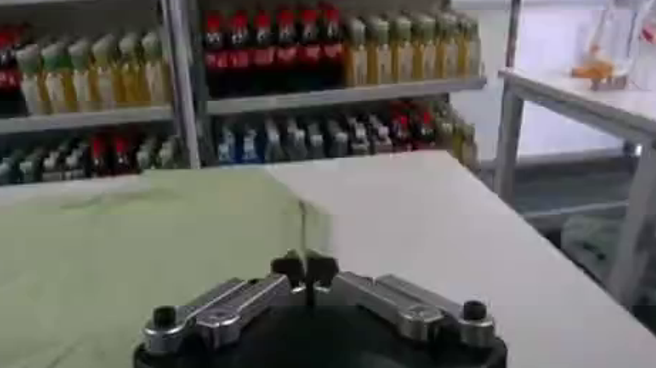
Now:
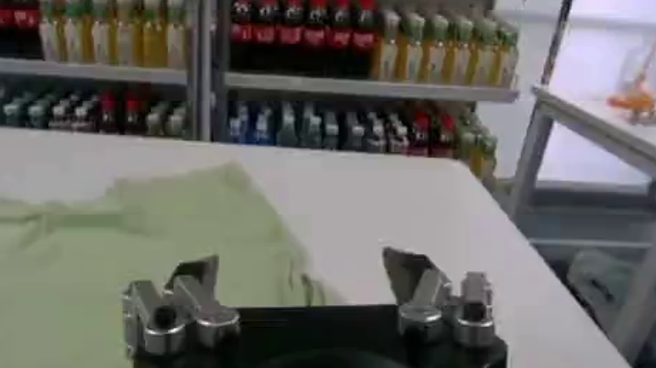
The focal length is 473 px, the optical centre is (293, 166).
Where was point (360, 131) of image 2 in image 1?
[344, 137]
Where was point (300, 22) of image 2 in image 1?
[271, 42]
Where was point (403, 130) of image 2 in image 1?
[384, 129]
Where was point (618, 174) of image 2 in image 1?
[589, 140]
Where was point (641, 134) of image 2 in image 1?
[603, 100]
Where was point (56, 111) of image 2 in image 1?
[47, 163]
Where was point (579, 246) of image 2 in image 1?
[568, 213]
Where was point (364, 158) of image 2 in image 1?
[353, 161]
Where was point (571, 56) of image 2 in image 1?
[529, 37]
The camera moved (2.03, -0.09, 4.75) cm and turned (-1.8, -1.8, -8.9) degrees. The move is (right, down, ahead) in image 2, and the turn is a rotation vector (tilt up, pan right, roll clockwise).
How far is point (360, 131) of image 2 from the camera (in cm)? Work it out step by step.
Match in image 1: (344, 137)
Lens distortion: small
Without the rotation = (344, 137) rotated by (1.8, 1.8, 8.9) degrees = (364, 131)
Disparity in x = 364 - 360 = 4 px, too small to triangulate
Depth ~ 146.7 cm
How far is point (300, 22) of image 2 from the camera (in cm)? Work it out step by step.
Match in image 1: (271, 42)
Lens distortion: small
Without the rotation = (271, 42) rotated by (1.8, 1.8, 8.9) degrees = (306, 25)
Disparity in x = 306 - 300 = 6 px, too small to triangulate
Depth ~ 136.9 cm
